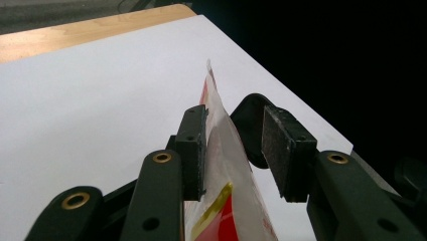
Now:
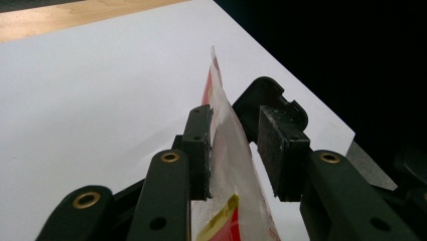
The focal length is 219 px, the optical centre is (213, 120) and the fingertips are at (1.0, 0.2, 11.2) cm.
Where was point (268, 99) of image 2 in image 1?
[258, 115]
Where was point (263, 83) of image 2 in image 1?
[254, 100]
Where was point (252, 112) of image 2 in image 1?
[244, 128]
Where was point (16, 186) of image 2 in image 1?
out of view
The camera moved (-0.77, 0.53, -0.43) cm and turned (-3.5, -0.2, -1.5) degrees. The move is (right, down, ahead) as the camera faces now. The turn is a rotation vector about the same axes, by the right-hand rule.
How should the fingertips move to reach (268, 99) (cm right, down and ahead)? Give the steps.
Same point in image 1: (258, 115)
Lens distortion: small
Without the rotation = (258, 115) rotated by (3.5, 0.2, 1.5) degrees = (259, 103)
Parallax in x = 259 − 268 = -9 px, too small to triangulate
Depth ≈ 23.1 cm
Right of the camera = (x − centre x) × depth / focal length = (268 − 213) × 23.1 / 219 = 5.8 cm
Down from the camera = (y − centre y) × depth / focal length = (99 − 120) × 23.1 / 219 = -2.2 cm
Offset = (right, down, depth) − fingertips = (5.8, -2.2, 23.1) − (1.0, 0.2, 11.2) = (4.8, -2.4, 11.9) cm
Between the fingers? no
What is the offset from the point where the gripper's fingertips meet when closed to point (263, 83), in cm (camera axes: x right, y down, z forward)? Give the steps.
Same point in image 1: (254, 100)
Lens distortion: small
Without the rotation = (254, 100) rotated by (3.5, 0.2, 1.5) degrees = (256, 88)
Parallax in x = 256 − 263 = -7 px, too small to triangulate
Depth ≈ 22.8 cm
Right of the camera = (x − centre x) × depth / focal length = (263 − 213) × 22.8 / 219 = 5.2 cm
Down from the camera = (y − centre y) × depth / focal length = (83 − 120) × 22.8 / 219 = -3.9 cm
Offset = (right, down, depth) − fingertips = (5.2, -3.9, 22.8) − (1.0, 0.2, 11.2) = (4.2, -4.1, 11.6) cm
Between the fingers? no
